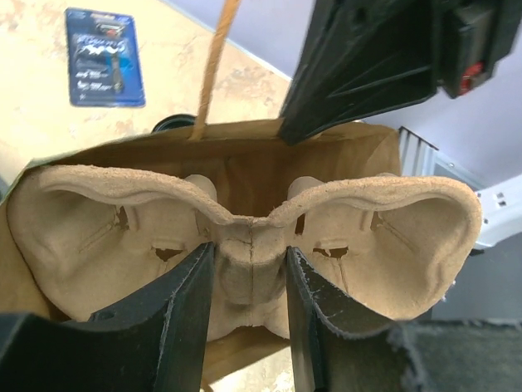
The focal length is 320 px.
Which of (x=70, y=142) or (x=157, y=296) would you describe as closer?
(x=157, y=296)

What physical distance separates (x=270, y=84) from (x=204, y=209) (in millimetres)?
547

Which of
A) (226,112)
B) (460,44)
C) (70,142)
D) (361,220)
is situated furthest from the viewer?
(226,112)

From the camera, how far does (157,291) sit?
9.1 cm

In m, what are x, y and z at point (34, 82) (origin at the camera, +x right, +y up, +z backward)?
(-0.324, 0.162, -0.467)

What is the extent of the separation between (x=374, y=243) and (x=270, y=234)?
80 millimetres

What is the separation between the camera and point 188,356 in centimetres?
9.3

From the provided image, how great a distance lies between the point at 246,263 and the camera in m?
0.14

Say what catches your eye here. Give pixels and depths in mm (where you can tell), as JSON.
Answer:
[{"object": "pulp cup carrier", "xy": [245, 218], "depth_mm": 130}, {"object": "blue packet", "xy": [105, 56], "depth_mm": 518}, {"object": "paper bag", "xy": [245, 155]}]

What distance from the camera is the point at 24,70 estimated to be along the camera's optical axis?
470mm

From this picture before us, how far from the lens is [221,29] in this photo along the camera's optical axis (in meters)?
0.12

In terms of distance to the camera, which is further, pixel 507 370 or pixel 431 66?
pixel 431 66

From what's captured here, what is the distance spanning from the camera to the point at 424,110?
649 millimetres

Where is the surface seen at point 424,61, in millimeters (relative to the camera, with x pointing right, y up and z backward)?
(71, 59, -139)

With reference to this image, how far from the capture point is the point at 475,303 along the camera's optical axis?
1.834ft

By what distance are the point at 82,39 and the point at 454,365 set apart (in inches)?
24.90

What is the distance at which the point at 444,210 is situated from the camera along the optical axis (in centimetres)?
14.4

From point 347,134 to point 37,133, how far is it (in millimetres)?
423
